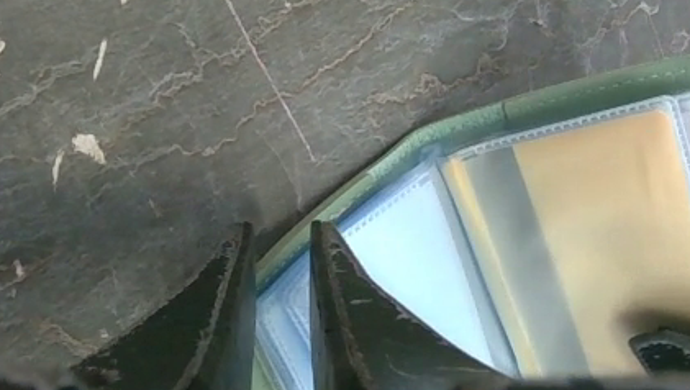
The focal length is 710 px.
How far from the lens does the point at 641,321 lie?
0.190 metres

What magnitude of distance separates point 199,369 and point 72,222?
7.2cm

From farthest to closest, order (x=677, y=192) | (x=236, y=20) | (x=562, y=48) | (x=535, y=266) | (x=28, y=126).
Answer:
(x=562, y=48) > (x=535, y=266) > (x=677, y=192) > (x=236, y=20) > (x=28, y=126)

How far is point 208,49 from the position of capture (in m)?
0.148

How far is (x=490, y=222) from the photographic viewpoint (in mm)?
190

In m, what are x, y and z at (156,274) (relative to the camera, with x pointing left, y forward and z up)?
(0.040, 0.149, -0.017)

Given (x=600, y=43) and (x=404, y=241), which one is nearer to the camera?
(x=404, y=241)

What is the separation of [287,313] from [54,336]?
5.4 centimetres

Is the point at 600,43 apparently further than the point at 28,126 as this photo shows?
Yes

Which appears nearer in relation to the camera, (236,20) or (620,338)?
(236,20)

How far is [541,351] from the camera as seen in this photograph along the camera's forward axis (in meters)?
0.203

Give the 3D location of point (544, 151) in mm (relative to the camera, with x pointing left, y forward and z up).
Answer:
(-49, 178, 11)

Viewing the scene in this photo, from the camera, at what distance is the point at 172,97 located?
145mm

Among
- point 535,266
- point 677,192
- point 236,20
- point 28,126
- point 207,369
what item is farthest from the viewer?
point 535,266

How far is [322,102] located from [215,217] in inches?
1.50

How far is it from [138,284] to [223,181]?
0.029 meters

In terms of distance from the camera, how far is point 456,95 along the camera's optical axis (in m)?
0.198

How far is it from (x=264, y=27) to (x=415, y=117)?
0.172ft

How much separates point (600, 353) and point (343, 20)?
11.2cm

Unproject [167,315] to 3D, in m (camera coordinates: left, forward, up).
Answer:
(0.024, 0.095, -0.016)

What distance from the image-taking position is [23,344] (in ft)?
0.437

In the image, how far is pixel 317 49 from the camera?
0.166m

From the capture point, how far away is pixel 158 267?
0.487 ft
